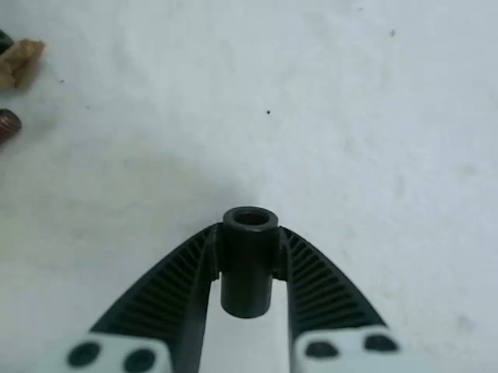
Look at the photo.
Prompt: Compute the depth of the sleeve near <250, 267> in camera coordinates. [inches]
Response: 4.7 inches

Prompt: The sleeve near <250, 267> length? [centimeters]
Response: 4.0 centimeters

